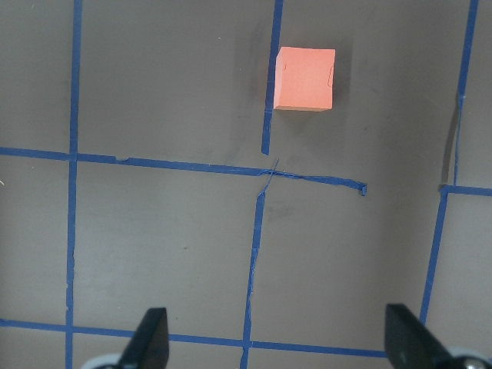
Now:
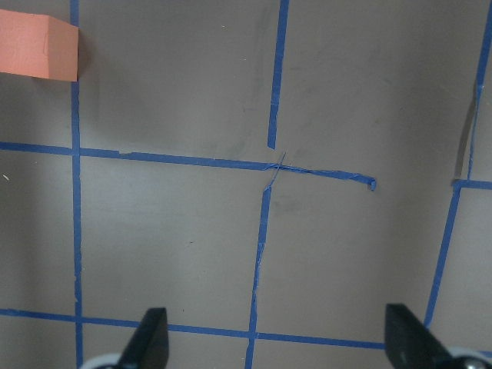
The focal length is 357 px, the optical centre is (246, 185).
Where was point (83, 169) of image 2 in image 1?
[79, 174]
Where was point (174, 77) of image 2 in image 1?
[172, 85]
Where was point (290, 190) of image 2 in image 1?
[284, 195]
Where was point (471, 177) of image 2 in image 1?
[457, 183]
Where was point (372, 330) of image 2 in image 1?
[366, 337]
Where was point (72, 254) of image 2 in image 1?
[65, 260]
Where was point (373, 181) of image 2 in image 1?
[364, 186]
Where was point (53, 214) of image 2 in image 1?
[47, 219]
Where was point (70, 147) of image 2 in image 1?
[67, 152]
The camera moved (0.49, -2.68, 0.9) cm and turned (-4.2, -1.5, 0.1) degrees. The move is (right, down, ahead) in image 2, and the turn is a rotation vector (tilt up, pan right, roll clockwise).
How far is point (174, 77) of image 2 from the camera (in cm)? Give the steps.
Match in image 1: (172, 85)
Lens distortion: small
Without the rotation = (172, 85) rotated by (4.2, 1.5, -0.1) degrees = (180, 57)
Parallax in y = 57 - 77 = -20 px
Pixels from centre = 57 - 185 = -128 px
Depth = (focal length * move down - pixels from centre * move ahead) / parallax = (357 * (-2.68) - (-128) * 0.9) / (-20) = (-956.76 - (-115.2)) / (-20) = -841.56 / (-20) = 42.1 cm
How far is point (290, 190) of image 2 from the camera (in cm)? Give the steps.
Match in image 1: (284, 195)
Lens distortion: small
Without the rotation = (284, 195) rotated by (4.2, 1.5, -0.1) degrees = (294, 169)
Parallax in y = 169 - 190 = -21 px
Pixels from centre = 169 - 185 = -16 px
Depth = (focal length * move down - pixels from centre * move ahead) / parallax = (357 * (-2.68) - (-16) * 0.9) / (-21) = (-956.76 - (-14.4)) / (-21) = -942.36 / (-21) = 44.9 cm
